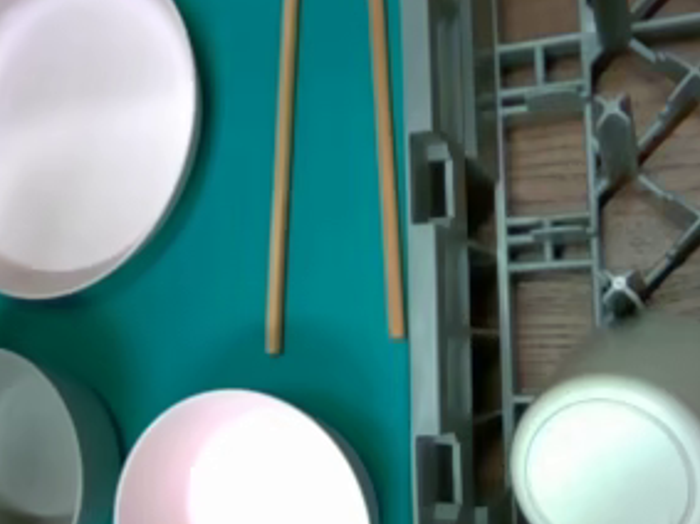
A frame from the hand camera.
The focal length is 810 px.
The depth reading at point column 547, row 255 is 31.8 cm.
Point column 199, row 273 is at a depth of 39.3 cm.
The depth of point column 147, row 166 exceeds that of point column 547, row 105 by 8.2 cm.
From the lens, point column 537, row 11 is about 34.3 cm away.
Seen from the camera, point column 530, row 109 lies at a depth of 32.8 cm.
